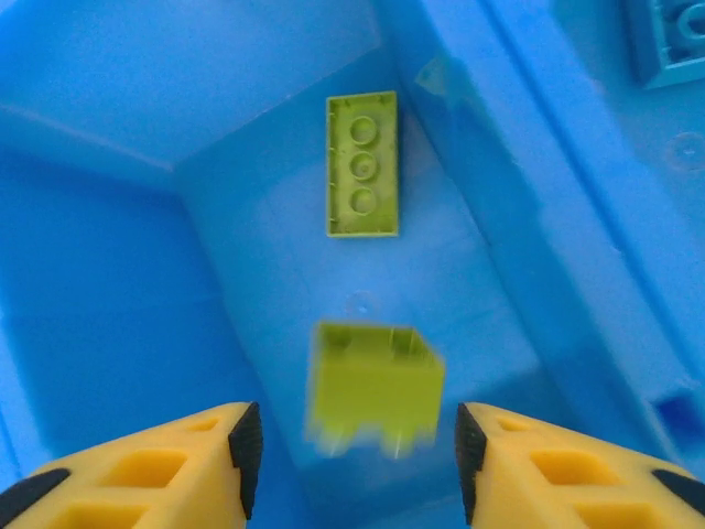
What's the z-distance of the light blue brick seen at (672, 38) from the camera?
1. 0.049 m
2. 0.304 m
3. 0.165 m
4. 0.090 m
3
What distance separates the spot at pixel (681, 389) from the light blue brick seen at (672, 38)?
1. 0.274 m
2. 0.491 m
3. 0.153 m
3
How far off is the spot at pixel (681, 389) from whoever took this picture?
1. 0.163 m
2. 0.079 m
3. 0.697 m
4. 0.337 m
2
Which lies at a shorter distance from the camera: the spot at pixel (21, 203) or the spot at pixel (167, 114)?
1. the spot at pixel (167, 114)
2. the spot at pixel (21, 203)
2
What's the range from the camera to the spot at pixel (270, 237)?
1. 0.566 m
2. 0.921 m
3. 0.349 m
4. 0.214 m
4
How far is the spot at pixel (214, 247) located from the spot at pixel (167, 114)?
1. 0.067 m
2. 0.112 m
1
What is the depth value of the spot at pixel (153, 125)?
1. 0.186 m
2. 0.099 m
1
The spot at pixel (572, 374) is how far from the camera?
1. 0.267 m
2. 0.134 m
2
